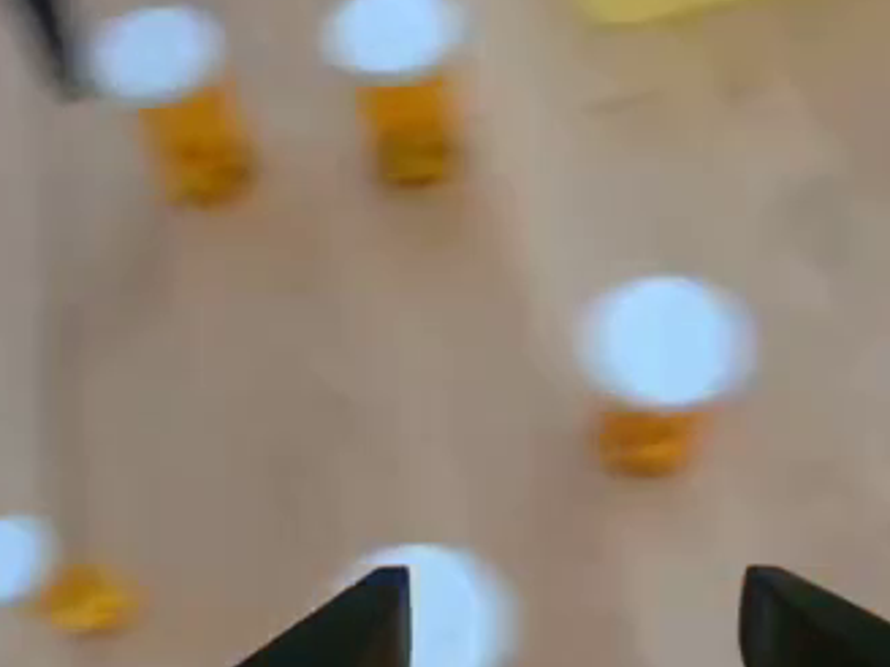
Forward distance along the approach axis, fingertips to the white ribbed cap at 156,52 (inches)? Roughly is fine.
10 inches.
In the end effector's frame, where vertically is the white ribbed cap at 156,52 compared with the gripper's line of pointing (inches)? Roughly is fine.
Up 3 inches.
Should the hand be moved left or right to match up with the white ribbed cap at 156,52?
Left.
